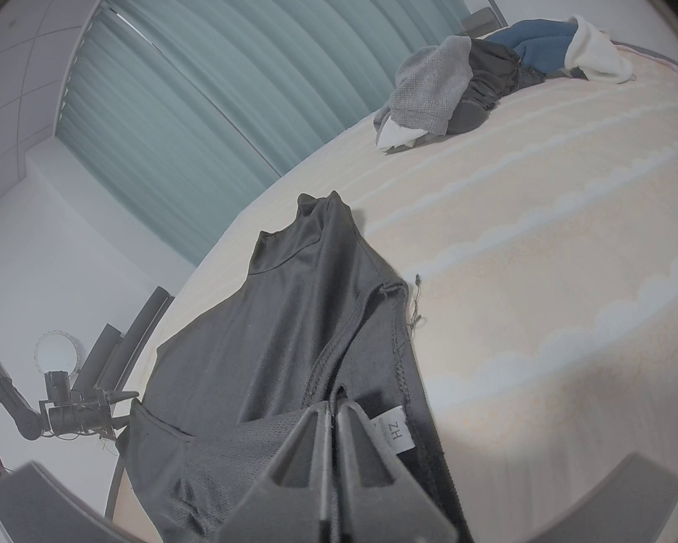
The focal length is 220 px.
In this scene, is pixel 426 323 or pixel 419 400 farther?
pixel 426 323

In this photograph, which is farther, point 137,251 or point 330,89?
point 137,251

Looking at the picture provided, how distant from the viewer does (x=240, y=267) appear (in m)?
0.409

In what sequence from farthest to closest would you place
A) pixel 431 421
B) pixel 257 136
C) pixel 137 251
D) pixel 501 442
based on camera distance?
pixel 137 251
pixel 257 136
pixel 431 421
pixel 501 442

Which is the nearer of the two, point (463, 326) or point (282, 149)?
point (463, 326)

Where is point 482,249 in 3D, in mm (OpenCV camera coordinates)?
(87, -14, 118)

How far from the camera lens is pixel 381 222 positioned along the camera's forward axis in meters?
0.206

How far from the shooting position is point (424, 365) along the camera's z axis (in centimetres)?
9.6

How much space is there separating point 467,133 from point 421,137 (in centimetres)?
6.3

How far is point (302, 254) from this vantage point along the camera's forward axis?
23.7 centimetres

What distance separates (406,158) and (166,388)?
49.0 centimetres

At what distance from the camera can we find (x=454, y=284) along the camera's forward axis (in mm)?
116

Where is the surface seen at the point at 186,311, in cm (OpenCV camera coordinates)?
(-41.0, 10.1, 50.1)

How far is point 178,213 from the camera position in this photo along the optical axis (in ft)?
5.865

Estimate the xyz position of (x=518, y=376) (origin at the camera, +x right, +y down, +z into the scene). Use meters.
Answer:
(0.073, 0.040, 0.067)

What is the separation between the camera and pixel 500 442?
0.054 m

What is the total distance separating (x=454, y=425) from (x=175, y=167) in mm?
2210

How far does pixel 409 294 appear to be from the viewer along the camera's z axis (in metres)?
0.131

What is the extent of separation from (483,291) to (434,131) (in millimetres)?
240

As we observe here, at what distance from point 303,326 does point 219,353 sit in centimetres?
12.8

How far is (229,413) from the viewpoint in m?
0.140

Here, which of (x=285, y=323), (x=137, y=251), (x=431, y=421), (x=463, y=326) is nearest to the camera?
(x=431, y=421)

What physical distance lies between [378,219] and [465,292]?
12.6 centimetres
